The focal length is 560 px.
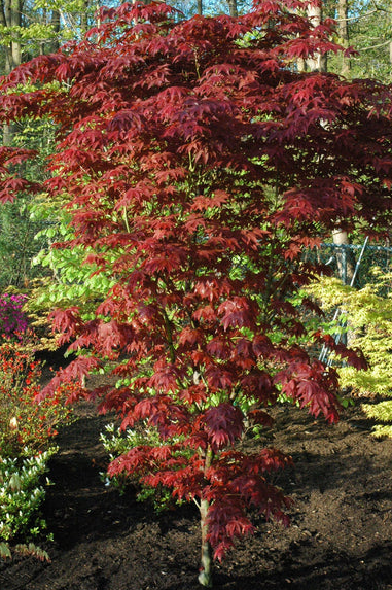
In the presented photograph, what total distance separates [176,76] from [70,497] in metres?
2.83

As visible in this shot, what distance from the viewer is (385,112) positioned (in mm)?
3003

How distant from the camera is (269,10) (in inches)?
120

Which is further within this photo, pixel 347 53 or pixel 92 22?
pixel 92 22

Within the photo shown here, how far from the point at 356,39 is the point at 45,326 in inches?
333

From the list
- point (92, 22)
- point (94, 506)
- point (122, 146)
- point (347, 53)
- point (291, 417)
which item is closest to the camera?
point (122, 146)

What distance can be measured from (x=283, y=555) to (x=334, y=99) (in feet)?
8.36

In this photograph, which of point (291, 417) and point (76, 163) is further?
point (291, 417)

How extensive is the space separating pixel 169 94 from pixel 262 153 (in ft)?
1.74

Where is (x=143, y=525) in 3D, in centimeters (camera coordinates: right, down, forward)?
(-33, 145, 359)

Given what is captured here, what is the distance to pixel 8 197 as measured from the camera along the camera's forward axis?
10.1 ft

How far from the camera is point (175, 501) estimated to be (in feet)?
12.6

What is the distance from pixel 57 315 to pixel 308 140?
1.62m

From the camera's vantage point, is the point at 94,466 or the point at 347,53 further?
the point at 94,466

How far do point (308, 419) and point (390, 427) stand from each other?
1.14 m

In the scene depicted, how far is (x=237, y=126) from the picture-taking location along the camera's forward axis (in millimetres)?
2591

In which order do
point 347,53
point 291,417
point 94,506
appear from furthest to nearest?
1. point 291,417
2. point 94,506
3. point 347,53

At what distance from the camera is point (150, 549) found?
3.35 meters

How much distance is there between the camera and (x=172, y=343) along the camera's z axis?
310 centimetres

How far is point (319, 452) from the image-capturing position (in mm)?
4655

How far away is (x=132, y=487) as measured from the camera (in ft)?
13.3

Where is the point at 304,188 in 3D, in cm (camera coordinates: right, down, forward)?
(52, -51, 268)

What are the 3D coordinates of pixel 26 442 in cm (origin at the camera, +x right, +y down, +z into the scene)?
(-129, 112, 432)
